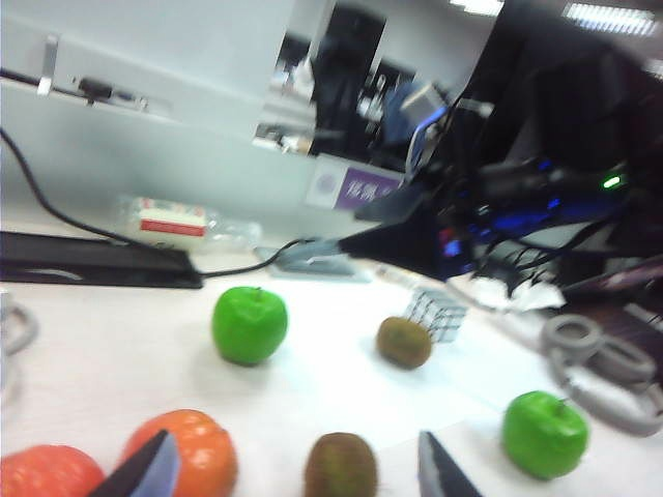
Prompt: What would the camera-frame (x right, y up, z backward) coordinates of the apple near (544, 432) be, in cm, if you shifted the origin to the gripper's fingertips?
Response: (20.5, -13.7, -35.8)

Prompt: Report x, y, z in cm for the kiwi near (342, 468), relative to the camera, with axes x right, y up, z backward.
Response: (0.1, -15.9, -34.3)

